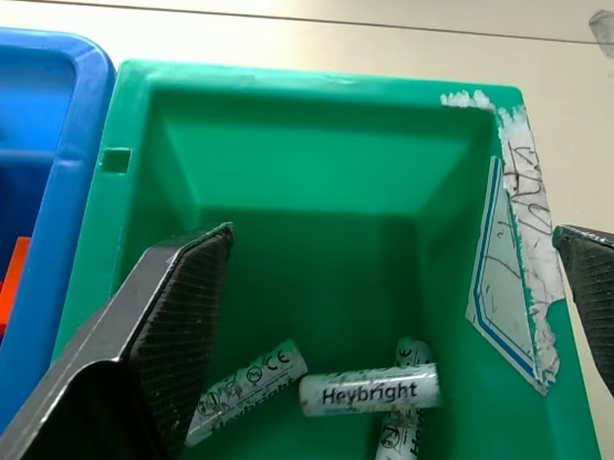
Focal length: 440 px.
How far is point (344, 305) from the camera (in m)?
0.183
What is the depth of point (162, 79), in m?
0.128
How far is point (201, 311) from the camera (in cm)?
7.9
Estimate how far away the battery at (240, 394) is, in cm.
15.8
